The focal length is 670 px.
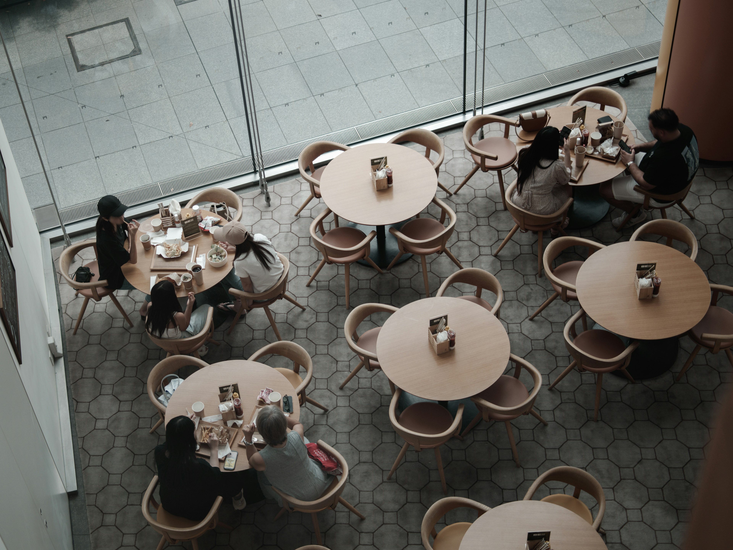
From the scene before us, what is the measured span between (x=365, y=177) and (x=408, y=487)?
318 cm

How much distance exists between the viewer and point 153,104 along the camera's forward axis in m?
8.14

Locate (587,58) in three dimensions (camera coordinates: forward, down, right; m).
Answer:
(9.11, -2.92, 2.99)

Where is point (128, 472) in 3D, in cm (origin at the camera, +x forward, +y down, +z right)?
(604, 177, -213)

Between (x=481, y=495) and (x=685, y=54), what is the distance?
5184 mm

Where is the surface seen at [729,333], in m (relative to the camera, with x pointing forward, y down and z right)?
(5.88, 0.51, 3.17)

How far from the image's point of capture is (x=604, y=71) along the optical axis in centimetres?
906

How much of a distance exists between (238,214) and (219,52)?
2.32 metres

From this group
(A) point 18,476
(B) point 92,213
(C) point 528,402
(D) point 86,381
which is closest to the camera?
(A) point 18,476

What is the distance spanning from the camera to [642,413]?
19.9 feet

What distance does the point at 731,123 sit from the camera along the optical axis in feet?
24.6

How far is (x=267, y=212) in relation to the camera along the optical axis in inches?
318

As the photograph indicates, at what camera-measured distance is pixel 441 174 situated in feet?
27.0

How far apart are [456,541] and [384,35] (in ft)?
20.8

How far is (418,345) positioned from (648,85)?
217 inches

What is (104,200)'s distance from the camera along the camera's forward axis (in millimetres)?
6117

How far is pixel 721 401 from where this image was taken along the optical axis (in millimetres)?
656

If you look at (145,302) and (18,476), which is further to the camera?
(145,302)

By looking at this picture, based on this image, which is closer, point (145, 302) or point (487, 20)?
point (145, 302)

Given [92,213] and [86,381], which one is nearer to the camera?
[86,381]

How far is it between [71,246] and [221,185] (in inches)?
79.8

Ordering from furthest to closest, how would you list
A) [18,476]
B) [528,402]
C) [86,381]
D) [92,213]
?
[92,213], [86,381], [528,402], [18,476]

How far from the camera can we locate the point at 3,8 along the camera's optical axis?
739 cm
